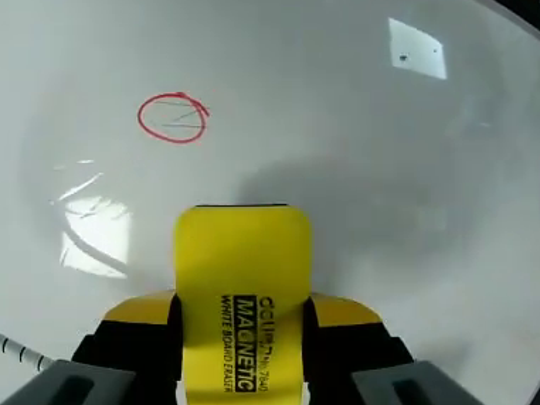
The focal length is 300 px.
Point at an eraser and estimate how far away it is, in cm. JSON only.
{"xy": [241, 317], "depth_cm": 9.4}
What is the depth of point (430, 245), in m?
0.166
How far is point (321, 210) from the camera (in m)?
0.165
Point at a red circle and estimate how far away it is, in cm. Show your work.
Pixel: (172, 119)
Edge pixels: (166, 140), (178, 92)
Span in pixels = √((178 − 166)² + (140 − 92)²) = 49 px
True span ≈ 2.9 cm
Depth = focal length × true span / span in pixels = 300 × 2.9 / 49 = 17.8 cm
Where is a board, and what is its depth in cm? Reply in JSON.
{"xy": [391, 146], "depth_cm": 16.7}
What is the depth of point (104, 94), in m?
0.166
